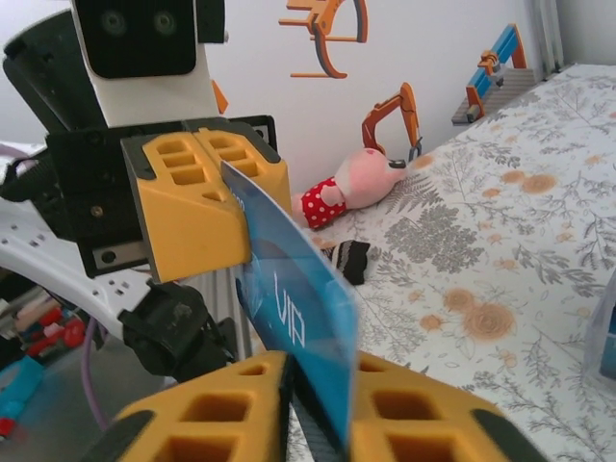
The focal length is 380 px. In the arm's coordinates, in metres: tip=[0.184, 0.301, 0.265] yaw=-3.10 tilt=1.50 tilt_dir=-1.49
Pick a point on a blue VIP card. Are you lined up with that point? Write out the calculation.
Blue VIP card: pixel (298, 303)
Spot straight below the gripper: (311, 368)
Error right in the picture ≈ 0.008 m (measured parallel to the ground, though from here the point appears left of the landing spot)
Error up in the picture ≈ -0.002 m
Picture right, in the arm's axes = (cos(yaw), sin(yaw)) = (cos(-3.10), sin(-3.10)) = (-0.999, -0.042)
Picture up, in the arm's axes = (-sin(yaw), cos(yaw)) = (0.042, -0.999)
Move = error right * picture right + error up * picture up = 0.008 * (-0.999, -0.042) + (-0.002) * (0.042, -0.999) = (-0.008, 0.002) m
Goal = tip + move = (0.184, 0.301) + (-0.008, 0.002) = (0.176, 0.303) m
Distance to move = sqrt((-0.008)^2 + 0.002^2) = 0.008 m
Lined up (within 0.02 m)? 0.008 < 0.02, so yes
